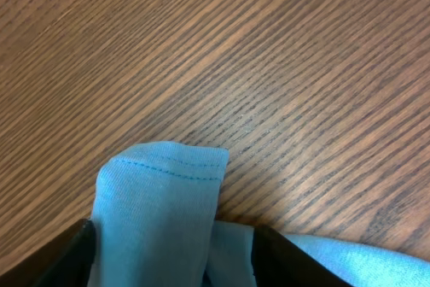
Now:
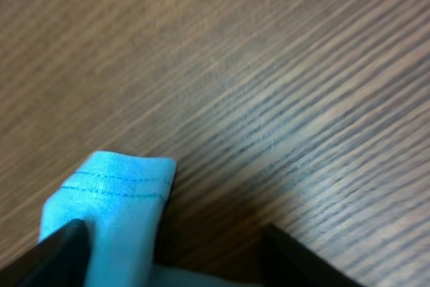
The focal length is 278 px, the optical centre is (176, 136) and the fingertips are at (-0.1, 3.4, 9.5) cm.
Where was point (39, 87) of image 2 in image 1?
[10, 37]
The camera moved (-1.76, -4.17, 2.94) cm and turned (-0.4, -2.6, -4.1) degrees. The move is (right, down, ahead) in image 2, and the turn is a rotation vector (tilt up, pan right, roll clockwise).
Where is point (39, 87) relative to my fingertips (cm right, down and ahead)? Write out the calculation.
Same point in image 1: (10, 37)
Lens distortion: small
Corrected for the turn = (10, 37) rotated by (0.4, 2.6, 4.1) degrees = (34, 26)
Disparity in y = 26 - 87 = -61 px
Pixels from centre = 26 - 136 = -110 px
Depth = (focal length * move down - pixels from centre * move ahead) / disparity = (278 * (-4.17) - (-110) * 2.94) / (-61) = (-1159.26 - (-323.4)) / (-61) = -835.86 / (-61) = 13.7 cm
Right of the camera = (x - centre x) * depth / focal length = (39 - 176) * 13.7 / 278 = -6.8 cm
Down from the camera = (y - centre y) * depth / focal length = (87 - 136) * 13.7 / 278 = -2.4 cm
From the fingertips = (right, down, depth) - fingertips = (-6.8, -2.4, 13.7) - (-0.1, 3.4, 9.5) = (-6.7, -5.8, 4.2) cm
Between the fingers? no
